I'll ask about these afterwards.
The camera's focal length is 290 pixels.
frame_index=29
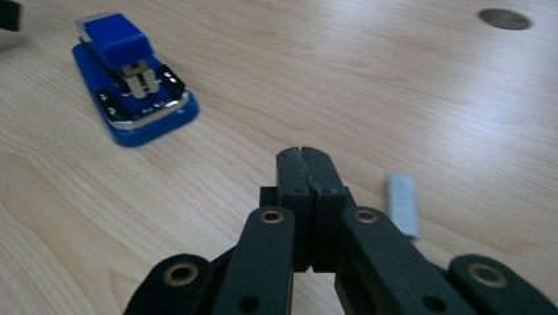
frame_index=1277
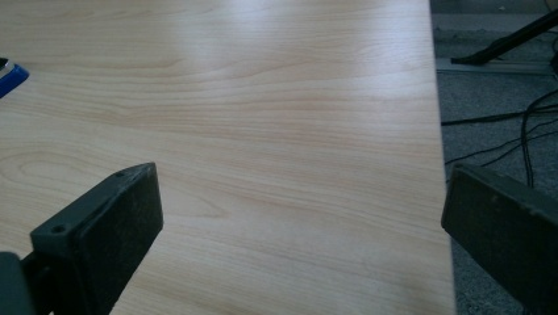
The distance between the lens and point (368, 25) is 24 cm.
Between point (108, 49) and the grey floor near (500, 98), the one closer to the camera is point (108, 49).
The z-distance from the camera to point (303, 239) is 13 cm.
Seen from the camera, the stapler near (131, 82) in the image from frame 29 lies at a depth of 16 cm.
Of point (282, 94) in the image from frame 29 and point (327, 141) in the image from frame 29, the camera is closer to point (327, 141) in the image from frame 29.
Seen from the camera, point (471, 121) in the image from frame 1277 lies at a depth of 97 cm.
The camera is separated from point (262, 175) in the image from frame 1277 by 16 cm.
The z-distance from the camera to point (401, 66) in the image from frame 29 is 23 cm.
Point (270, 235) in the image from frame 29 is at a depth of 7 cm.
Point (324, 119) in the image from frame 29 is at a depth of 19 cm.
